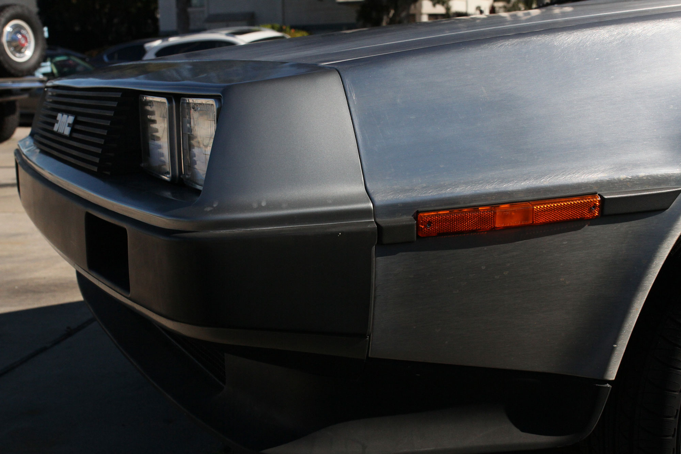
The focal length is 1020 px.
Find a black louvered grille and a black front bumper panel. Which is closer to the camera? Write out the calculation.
Black louvered grille: pixel (92, 128), depth: about 214.6 cm
Black front bumper panel: pixel (218, 272), depth: about 167.8 cm
Compare the depths: 167.8 < 214.6
Answer: black front bumper panel
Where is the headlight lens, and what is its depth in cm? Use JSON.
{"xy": [196, 138], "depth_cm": 184.5}
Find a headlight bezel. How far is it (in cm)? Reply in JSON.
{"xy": [175, 135], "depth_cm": 188.6}
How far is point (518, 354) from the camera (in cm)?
182.0
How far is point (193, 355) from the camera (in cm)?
214.5
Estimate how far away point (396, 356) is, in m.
1.77
